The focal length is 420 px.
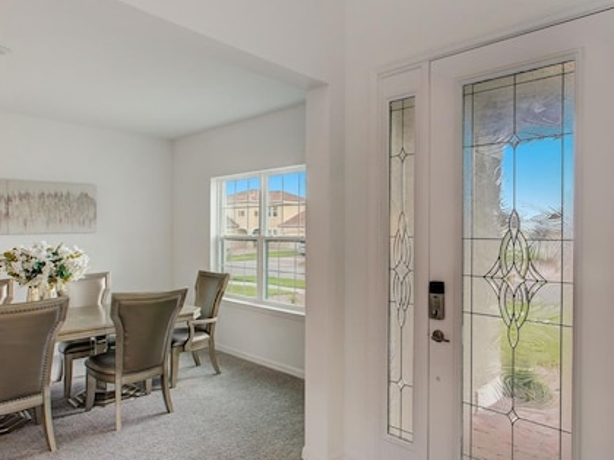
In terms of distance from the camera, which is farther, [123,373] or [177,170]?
[177,170]

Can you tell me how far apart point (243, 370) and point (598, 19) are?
13.5ft

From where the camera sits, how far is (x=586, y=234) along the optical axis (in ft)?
5.47

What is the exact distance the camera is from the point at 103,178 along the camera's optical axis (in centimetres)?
544

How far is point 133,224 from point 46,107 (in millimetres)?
1727

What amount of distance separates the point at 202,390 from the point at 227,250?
6.31 feet

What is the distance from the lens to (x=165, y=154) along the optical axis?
5981 mm

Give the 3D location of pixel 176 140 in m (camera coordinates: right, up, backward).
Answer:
(-1.82, 1.25, -5.98)

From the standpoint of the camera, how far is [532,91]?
6.01ft

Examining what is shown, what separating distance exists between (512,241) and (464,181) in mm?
377

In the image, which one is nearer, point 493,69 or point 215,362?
point 493,69

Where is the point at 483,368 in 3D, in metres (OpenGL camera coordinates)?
(0.87, -0.68, -1.98)

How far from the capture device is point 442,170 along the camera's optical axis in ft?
6.95

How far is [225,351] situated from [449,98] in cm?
410

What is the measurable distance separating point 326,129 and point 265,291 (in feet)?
8.91

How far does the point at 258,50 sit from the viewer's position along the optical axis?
220cm

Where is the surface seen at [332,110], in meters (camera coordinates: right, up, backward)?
(0.16, 0.73, -2.52)

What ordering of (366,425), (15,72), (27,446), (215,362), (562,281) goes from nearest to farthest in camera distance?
(562,281)
(366,425)
(27,446)
(15,72)
(215,362)

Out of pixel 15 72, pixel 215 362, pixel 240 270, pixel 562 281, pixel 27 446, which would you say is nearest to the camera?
pixel 562 281

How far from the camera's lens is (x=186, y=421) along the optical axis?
128 inches

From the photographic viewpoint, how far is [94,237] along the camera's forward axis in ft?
17.6

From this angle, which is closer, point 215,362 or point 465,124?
point 465,124

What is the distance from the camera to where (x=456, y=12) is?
2071mm
